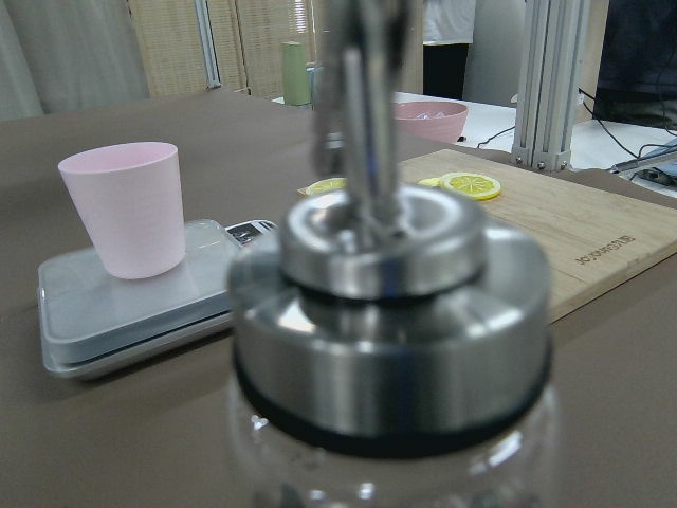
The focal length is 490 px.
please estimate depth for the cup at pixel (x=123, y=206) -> 31.3 centimeters
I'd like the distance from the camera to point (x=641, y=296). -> 35.5 centimeters
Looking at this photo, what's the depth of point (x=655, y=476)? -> 22.6 centimeters
